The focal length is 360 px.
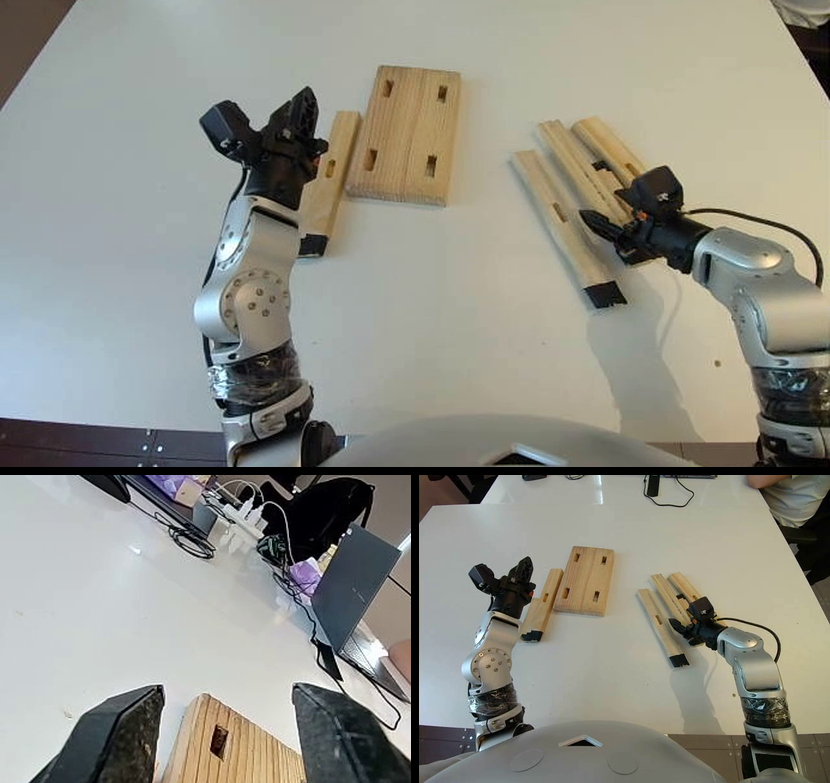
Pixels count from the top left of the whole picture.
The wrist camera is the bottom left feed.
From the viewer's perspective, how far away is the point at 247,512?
4.375 feet

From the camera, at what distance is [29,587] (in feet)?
1.03

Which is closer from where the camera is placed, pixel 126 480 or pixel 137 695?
pixel 137 695

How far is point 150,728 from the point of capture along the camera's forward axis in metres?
0.09

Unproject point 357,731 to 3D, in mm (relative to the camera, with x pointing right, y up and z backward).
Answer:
(29, -20, -67)

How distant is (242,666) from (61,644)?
23.1 cm

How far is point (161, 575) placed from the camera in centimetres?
51.7

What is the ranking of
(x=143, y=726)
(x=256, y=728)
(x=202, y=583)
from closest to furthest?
(x=143, y=726) → (x=256, y=728) → (x=202, y=583)

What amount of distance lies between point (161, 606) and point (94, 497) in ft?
0.87

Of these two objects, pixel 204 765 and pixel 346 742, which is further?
pixel 204 765

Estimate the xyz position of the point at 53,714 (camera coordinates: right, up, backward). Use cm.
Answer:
(-9.3, -5.2, -22.2)

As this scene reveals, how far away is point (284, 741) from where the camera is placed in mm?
360

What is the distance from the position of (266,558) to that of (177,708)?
3.024 ft

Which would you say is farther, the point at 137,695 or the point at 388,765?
the point at 137,695

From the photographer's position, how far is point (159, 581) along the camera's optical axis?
494 mm

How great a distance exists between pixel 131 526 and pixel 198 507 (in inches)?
16.79

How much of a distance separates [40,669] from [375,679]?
744 mm

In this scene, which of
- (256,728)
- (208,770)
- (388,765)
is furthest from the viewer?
(256,728)

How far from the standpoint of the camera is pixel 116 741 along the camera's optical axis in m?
0.07

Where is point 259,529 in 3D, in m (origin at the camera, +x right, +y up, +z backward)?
(0.194, 0.351, -1.342)

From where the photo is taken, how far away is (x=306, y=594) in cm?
109.2

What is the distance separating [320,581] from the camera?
1.01 m

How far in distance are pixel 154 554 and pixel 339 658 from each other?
0.45 metres
